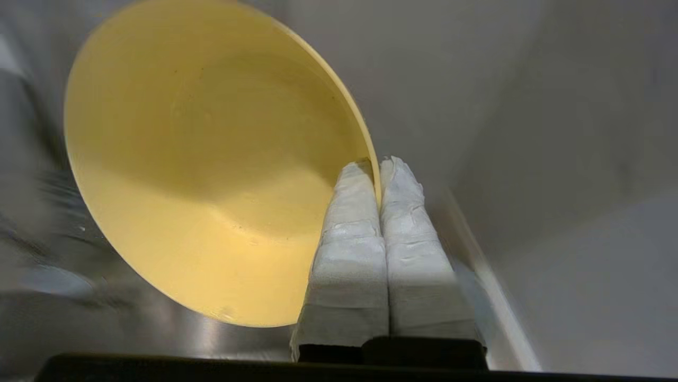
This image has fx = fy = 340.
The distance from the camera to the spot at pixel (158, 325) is 0.474 meters.
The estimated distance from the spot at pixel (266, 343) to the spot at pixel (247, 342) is 0.029 meters.
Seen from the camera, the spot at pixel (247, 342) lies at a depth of 0.511 meters.
